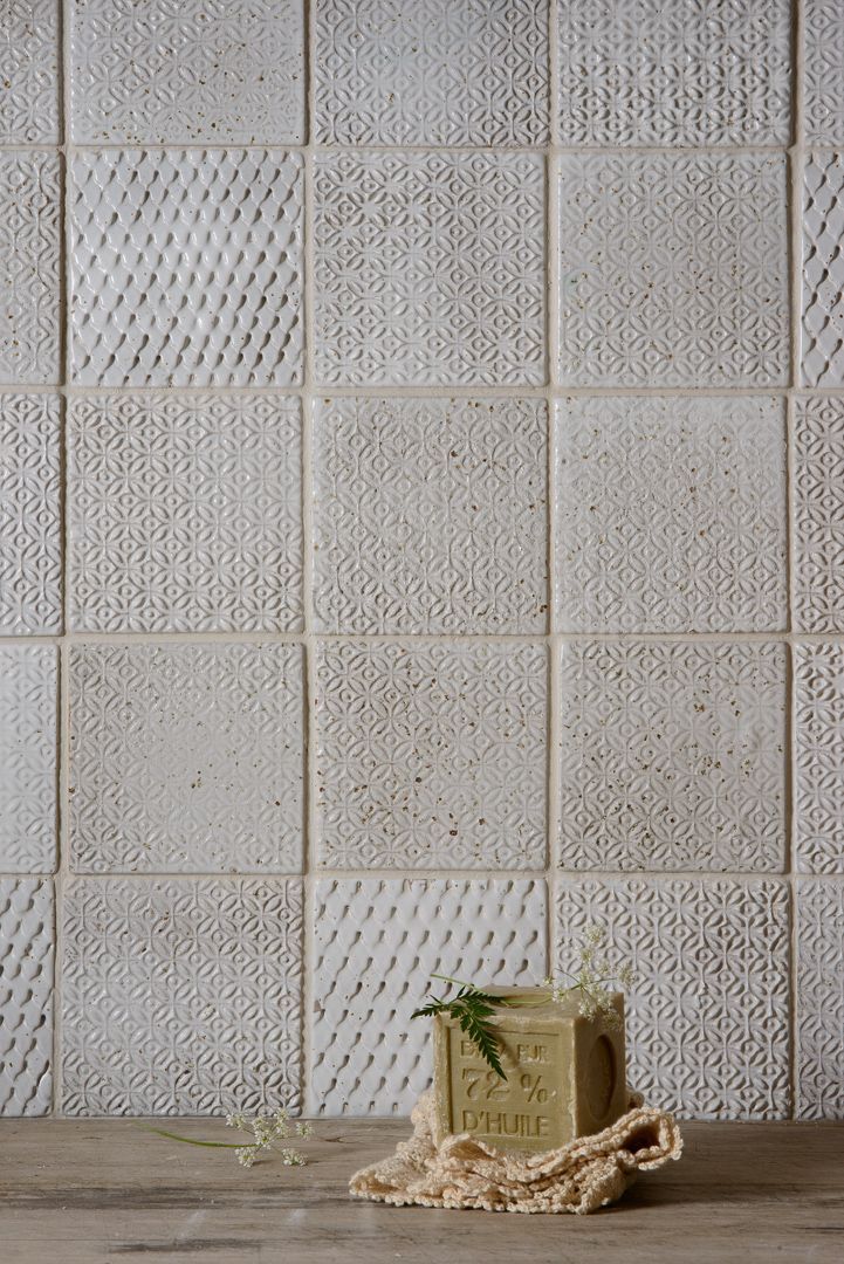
Question: Less than 2 m between the lens and the crochet cloth at column 521, row 1172? Yes or no?
Answer: Yes.

Question: I'd like the distance from the camera to the speckled tile at column 397, row 975. (Unit: meters) Answer in a sentence.
Answer: In camera coordinates, the speckled tile at column 397, row 975 has a depth of 0.994 m.

Question: what is distance of the geometric pattern tile at column 695, row 988 to the camera
(Unit: meters) Answer in a sentence.
Answer: The range from the camera to the geometric pattern tile at column 695, row 988 is 0.990 m.

